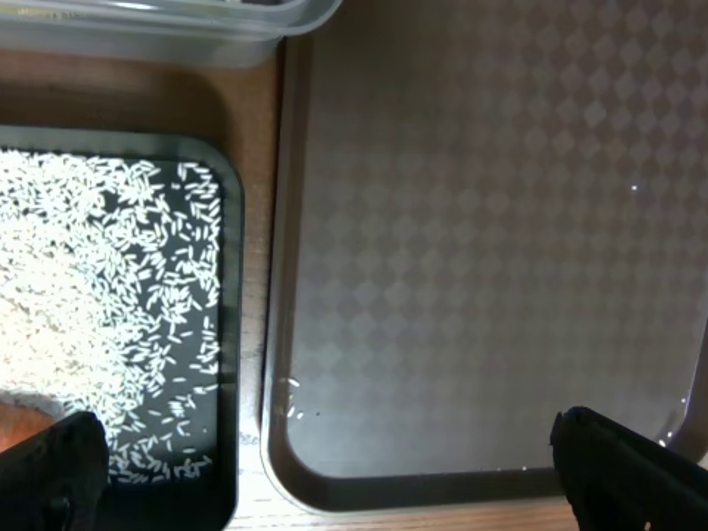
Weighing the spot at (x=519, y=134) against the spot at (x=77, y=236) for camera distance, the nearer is the spot at (x=77, y=236).
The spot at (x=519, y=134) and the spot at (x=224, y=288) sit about 18 cm from each other.
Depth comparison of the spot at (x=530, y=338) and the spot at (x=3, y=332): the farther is the spot at (x=530, y=338).
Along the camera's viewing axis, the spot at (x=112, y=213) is 22 cm out.
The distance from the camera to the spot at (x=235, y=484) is 25 cm.
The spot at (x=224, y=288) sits 24 cm from the camera.
